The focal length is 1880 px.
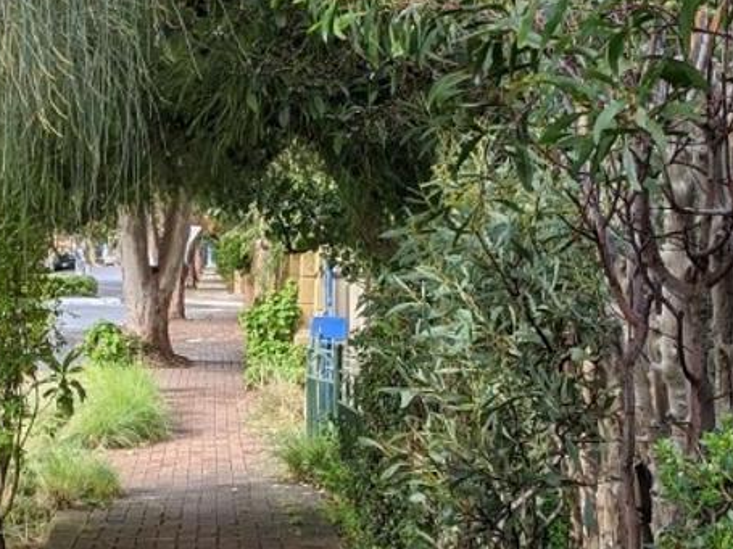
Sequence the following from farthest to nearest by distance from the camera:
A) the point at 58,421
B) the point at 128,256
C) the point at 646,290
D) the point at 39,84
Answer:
1. the point at 128,256
2. the point at 58,421
3. the point at 646,290
4. the point at 39,84

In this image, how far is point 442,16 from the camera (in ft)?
15.3

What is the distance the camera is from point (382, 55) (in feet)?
23.0

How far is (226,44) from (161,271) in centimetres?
2115

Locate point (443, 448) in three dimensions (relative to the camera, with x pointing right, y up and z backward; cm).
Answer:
(24, -53, -585)

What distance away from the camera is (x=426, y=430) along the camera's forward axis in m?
6.17

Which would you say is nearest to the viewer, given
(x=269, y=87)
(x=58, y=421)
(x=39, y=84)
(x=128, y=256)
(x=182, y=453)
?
(x=39, y=84)

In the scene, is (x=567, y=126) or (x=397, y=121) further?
(x=397, y=121)

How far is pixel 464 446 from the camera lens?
582 centimetres

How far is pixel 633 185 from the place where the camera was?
4336 millimetres

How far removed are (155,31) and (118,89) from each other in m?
0.58

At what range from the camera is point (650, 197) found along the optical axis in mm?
4521

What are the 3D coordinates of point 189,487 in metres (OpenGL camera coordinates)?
(-1.51, -1.80, -16.04)

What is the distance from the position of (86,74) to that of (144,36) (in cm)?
190

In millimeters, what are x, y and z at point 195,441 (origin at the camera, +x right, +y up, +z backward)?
(-1795, -1753, -19782)

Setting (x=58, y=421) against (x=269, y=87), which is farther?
(x=58, y=421)

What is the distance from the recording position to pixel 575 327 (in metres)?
5.50

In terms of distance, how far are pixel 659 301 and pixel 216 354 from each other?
28.9 meters

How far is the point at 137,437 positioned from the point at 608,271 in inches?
593

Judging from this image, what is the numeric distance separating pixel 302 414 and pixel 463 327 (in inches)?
569

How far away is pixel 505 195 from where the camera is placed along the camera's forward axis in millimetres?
5975

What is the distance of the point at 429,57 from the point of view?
5562 millimetres
